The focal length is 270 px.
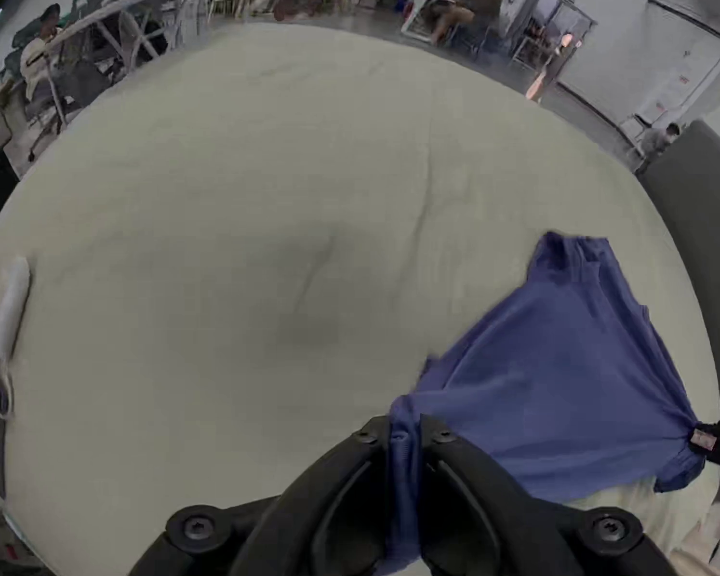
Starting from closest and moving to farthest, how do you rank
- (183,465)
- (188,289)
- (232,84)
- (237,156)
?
(183,465) < (188,289) < (237,156) < (232,84)

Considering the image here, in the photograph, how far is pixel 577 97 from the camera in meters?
4.211

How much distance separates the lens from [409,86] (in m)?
0.498

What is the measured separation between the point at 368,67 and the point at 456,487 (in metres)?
0.745

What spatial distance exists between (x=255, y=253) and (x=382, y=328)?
139 millimetres

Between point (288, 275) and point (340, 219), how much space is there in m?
0.084

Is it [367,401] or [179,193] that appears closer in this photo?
[367,401]

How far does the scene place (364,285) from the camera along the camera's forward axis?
0.835 feet

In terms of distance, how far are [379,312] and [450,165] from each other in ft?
0.880

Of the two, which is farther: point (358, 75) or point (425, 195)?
point (358, 75)

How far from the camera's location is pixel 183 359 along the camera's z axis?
7.77 inches

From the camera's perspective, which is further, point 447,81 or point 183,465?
point 447,81

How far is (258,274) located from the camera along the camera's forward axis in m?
0.243

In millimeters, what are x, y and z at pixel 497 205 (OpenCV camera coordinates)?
(194, -122, 350)

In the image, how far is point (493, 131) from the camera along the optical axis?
47.2cm

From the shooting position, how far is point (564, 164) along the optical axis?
0.502m

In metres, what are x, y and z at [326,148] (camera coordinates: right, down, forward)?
(-0.050, -0.186, 0.338)

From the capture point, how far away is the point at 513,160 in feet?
1.411

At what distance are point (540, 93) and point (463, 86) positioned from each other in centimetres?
419.5

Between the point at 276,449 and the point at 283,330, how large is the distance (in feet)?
0.316

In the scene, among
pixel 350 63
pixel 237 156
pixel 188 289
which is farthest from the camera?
pixel 350 63

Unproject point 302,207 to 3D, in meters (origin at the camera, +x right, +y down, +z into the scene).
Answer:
(-0.063, -0.086, 0.285)

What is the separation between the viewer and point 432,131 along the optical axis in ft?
1.339
